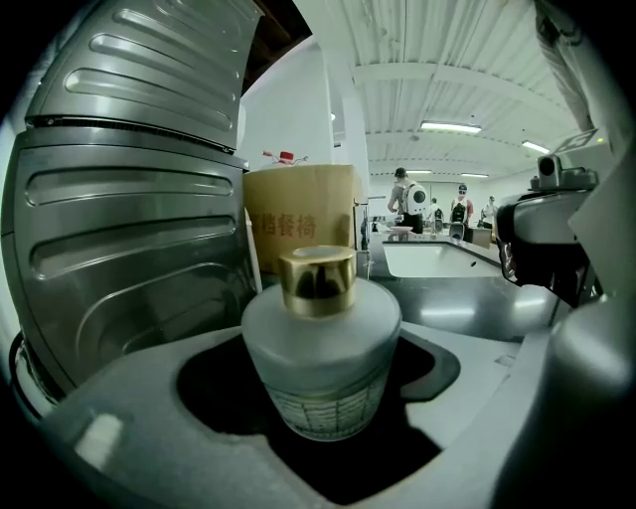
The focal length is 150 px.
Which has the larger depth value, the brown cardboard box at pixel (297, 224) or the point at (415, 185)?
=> Farther: the point at (415, 185)
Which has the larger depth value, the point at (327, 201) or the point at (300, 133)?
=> Farther: the point at (300, 133)
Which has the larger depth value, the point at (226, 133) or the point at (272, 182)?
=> Farther: the point at (272, 182)
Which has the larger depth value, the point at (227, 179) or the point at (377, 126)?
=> Farther: the point at (377, 126)
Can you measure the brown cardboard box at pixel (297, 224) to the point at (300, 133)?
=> That's roughly 910 mm.
